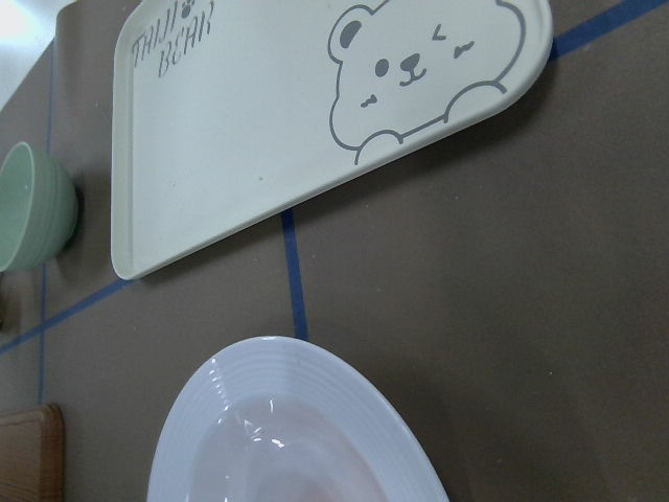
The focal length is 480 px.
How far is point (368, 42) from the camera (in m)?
0.283
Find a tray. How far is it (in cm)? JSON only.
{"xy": [254, 105], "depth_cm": 34.5}
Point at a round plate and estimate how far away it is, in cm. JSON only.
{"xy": [275, 420], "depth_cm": 26.1}
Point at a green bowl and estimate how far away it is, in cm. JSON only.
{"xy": [38, 199], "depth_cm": 46.4}
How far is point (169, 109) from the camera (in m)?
0.424
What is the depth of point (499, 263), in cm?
21.4
